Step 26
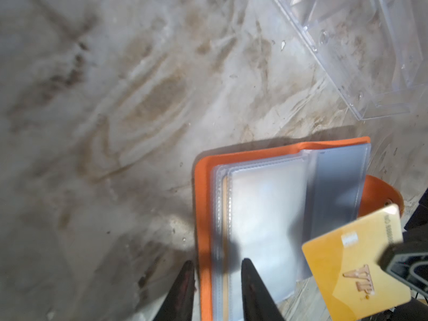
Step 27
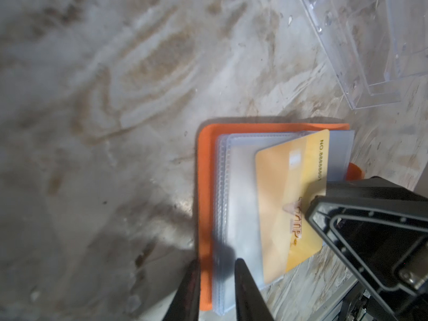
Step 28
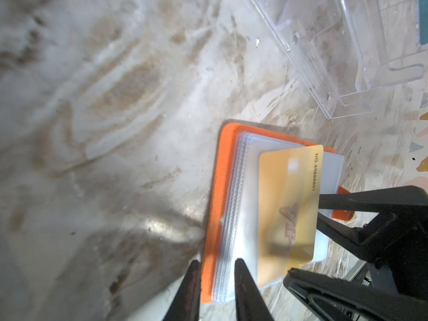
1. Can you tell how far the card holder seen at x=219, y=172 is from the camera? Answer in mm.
Close to 96 mm.
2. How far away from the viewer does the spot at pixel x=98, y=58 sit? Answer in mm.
63 mm or so.
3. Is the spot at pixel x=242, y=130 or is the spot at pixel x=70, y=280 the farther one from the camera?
The spot at pixel x=242, y=130.
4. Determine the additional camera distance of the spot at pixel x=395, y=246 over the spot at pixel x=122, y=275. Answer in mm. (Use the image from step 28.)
48 mm farther.
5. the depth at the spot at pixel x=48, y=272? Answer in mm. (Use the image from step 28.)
63 mm from the camera.
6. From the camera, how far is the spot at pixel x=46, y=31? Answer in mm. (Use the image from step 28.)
Looks like 55 mm.
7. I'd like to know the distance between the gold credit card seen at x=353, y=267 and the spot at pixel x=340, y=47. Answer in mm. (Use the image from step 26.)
That's roughly 134 mm.
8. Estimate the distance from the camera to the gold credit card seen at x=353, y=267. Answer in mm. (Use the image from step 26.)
106 mm from the camera.
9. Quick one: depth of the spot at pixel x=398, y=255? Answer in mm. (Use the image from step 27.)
103 mm, roughly.
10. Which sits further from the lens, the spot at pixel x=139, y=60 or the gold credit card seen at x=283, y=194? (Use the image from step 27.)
The gold credit card seen at x=283, y=194, by depth.
